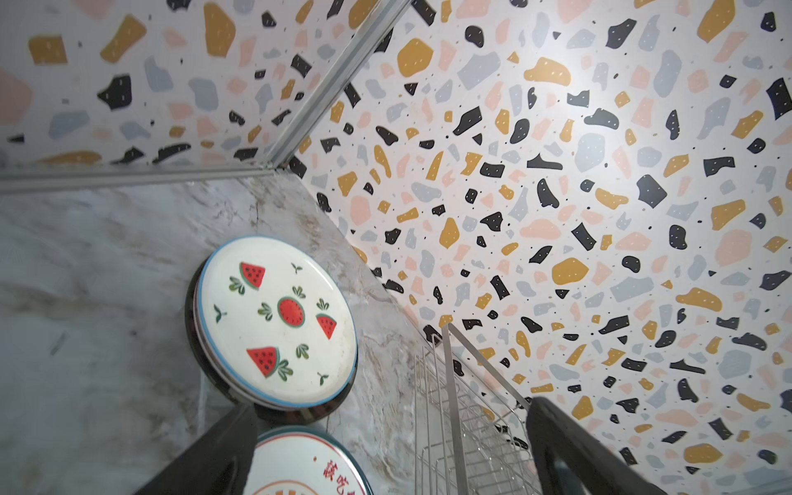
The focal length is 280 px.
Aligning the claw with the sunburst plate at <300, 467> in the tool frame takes 81 mm left and 183 mm down.
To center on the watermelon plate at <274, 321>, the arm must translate left.
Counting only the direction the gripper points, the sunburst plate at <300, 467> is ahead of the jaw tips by 87 mm.
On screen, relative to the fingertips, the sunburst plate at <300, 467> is lower.
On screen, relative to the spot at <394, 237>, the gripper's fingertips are lower.
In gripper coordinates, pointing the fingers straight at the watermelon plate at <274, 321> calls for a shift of 131 mm left and 113 mm down.
